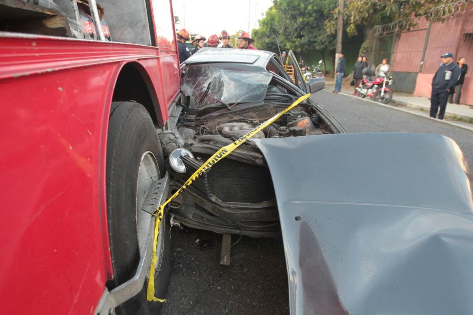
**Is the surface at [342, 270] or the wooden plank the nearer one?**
the surface at [342, 270]

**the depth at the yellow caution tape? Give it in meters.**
~1.99 m

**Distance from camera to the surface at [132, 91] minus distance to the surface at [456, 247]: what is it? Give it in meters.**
~0.83 m

